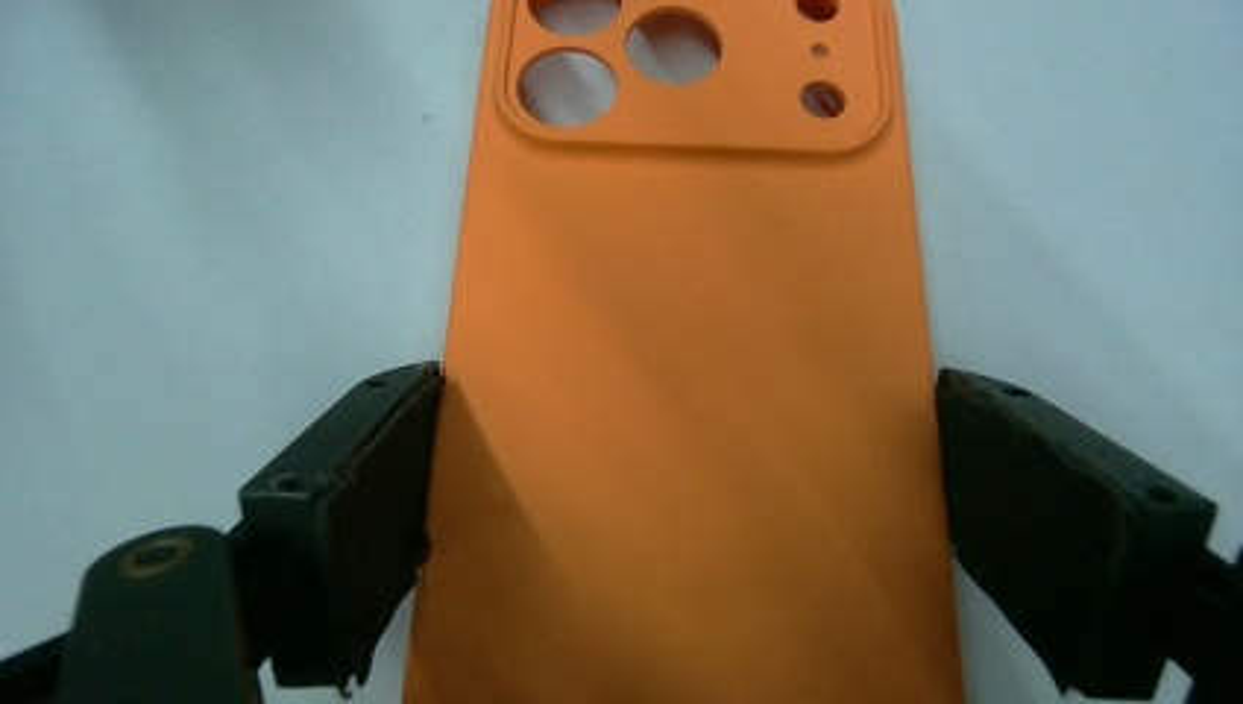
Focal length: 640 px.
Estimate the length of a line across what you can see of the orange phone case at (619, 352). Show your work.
Actual size ≈ 6.6 cm
Edges: (447, 352), (930, 352)
Apparent size = 930 − 447 = 483 px
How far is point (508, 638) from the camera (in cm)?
7.6
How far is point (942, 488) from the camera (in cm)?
8.1
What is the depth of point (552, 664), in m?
0.075
